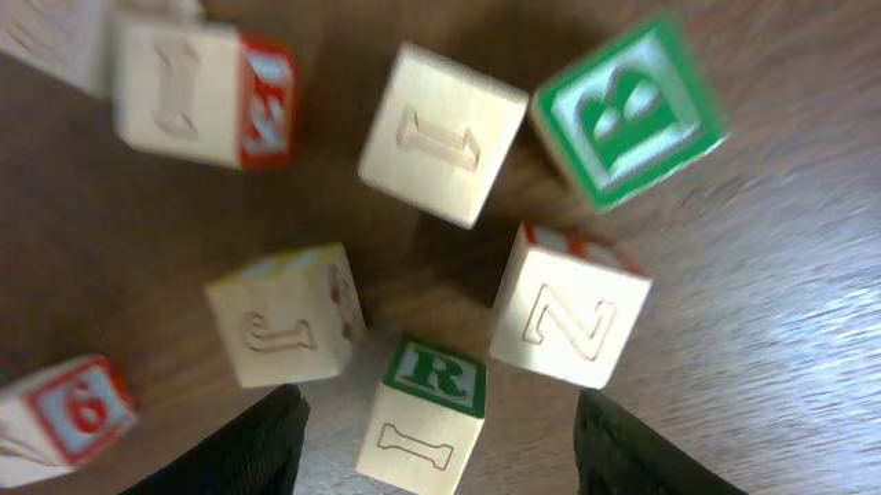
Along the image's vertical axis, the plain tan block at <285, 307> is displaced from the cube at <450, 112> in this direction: down.
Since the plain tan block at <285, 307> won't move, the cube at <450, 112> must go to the left in the image to meet it.
